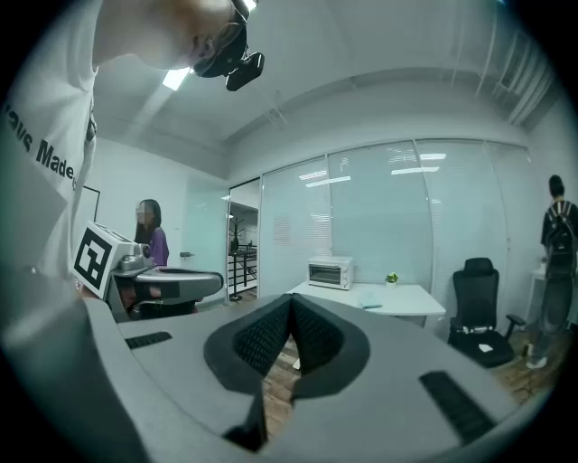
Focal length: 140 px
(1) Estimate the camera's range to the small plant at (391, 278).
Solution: ~3 feet
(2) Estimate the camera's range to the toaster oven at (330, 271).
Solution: ~4 feet
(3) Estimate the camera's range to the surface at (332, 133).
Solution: ~5 feet
